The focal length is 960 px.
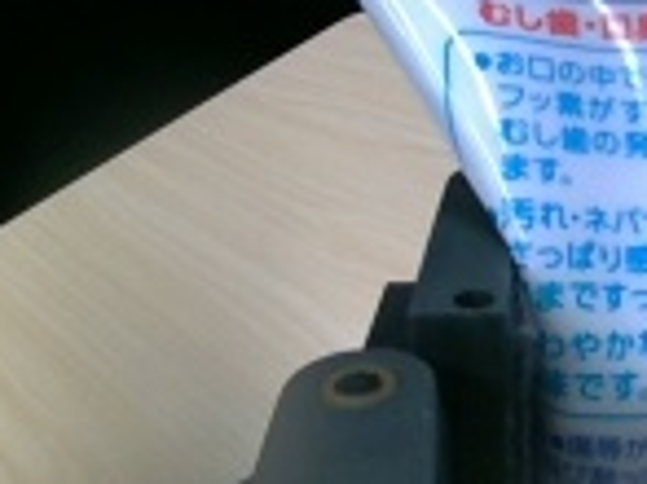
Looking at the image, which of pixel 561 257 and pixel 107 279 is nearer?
pixel 561 257

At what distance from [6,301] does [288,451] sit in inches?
19.81

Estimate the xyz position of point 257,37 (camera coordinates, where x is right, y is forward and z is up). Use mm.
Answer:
(-77, 1228, 255)

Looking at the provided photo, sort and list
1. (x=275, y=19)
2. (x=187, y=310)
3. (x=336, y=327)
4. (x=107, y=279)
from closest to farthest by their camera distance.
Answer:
(x=336, y=327), (x=187, y=310), (x=107, y=279), (x=275, y=19)

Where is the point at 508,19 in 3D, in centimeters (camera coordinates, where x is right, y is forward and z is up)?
(1.6, 8.0, 1.9)

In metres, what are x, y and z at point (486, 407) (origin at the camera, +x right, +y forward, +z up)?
(0.013, 0.077, -0.013)

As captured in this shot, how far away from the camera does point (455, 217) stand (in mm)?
91

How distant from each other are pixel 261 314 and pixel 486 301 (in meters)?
0.40

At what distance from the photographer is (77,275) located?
54.5cm

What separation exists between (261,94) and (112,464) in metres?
0.28

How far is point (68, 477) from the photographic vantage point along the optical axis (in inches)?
17.02

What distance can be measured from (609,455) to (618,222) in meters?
0.02

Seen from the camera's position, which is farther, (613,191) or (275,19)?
(275,19)

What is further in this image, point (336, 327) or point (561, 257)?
point (336, 327)

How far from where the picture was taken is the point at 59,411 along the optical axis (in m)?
0.47

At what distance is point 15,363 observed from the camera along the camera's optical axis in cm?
50.5

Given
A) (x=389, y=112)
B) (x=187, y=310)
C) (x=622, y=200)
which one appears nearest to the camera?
(x=622, y=200)

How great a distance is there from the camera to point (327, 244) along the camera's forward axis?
1.636 feet

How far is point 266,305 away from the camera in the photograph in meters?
0.48

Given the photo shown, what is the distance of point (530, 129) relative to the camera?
0.264ft

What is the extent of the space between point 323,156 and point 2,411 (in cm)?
20.4

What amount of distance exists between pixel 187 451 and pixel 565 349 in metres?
0.36

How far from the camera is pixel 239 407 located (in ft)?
1.41
